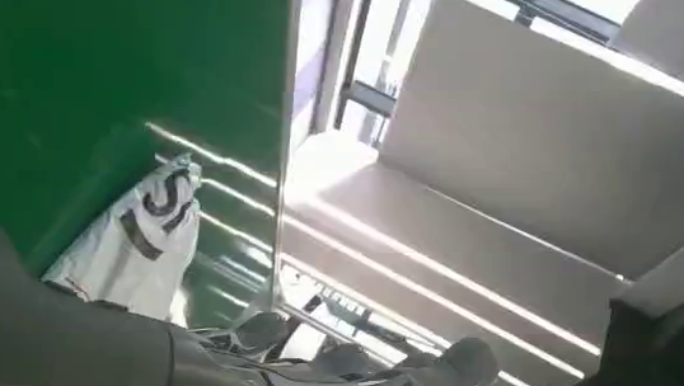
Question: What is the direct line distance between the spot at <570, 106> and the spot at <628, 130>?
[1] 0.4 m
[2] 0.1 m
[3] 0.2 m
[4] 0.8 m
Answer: 1

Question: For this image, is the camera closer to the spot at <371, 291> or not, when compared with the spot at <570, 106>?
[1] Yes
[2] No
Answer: 2

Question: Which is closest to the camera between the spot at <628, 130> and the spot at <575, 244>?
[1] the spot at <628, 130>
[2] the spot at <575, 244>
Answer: 1

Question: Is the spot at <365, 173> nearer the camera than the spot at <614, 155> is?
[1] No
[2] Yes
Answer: 1

